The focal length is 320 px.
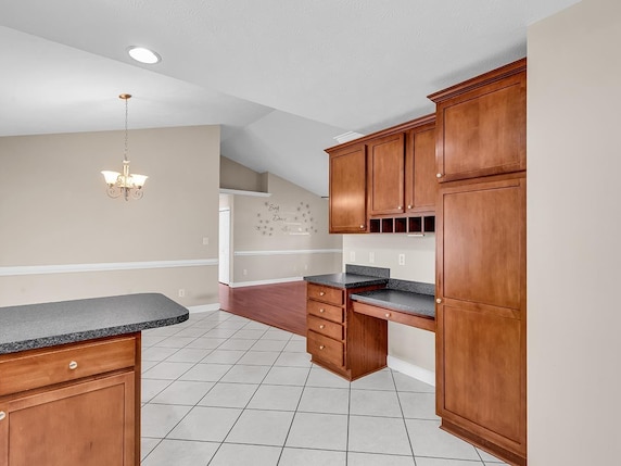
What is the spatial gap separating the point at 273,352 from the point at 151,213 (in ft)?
10.0

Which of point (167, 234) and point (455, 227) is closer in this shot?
point (455, 227)

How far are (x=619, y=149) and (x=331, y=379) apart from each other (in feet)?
8.58

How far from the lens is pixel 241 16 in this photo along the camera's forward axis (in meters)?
1.58

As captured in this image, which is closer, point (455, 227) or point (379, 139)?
point (455, 227)

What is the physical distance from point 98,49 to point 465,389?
121 inches

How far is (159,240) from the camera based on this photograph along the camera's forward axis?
5244 mm

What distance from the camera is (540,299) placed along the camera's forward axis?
1.58 m

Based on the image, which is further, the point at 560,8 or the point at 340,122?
the point at 340,122

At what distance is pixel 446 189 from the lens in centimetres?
213

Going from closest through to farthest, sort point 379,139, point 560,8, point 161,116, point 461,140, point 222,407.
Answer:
point 560,8 < point 461,140 < point 222,407 < point 379,139 < point 161,116

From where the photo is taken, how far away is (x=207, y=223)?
5.66m

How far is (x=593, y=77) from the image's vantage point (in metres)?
1.38

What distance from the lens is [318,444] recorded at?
2.04 metres

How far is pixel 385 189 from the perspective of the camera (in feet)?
9.63

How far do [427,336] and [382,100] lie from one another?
6.78ft

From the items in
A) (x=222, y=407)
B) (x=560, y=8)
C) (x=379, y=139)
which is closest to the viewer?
(x=560, y=8)

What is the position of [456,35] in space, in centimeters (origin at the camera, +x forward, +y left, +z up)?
(169, -78, 106)

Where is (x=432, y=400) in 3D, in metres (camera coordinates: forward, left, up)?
(2.55, -0.99, -1.35)

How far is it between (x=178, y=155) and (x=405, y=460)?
515 cm

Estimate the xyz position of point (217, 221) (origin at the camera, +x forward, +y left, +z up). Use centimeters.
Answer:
(575, 164, 21)

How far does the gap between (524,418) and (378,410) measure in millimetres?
1023

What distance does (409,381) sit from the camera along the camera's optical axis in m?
2.90
